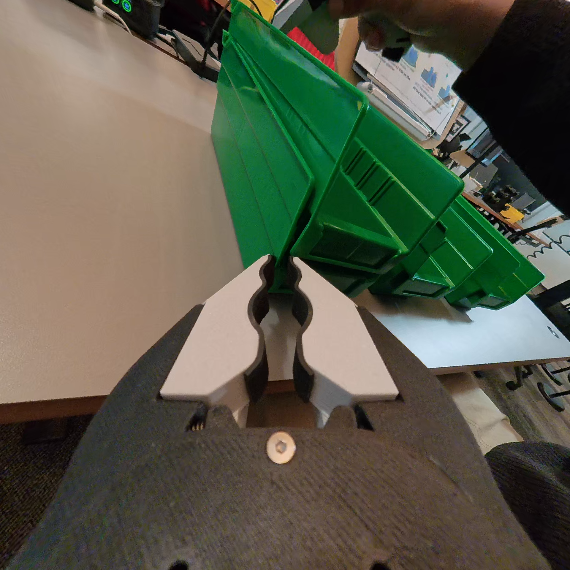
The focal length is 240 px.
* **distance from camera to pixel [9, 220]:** 0.14 metres
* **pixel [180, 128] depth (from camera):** 0.29 metres
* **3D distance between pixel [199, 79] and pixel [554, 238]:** 6.19 metres
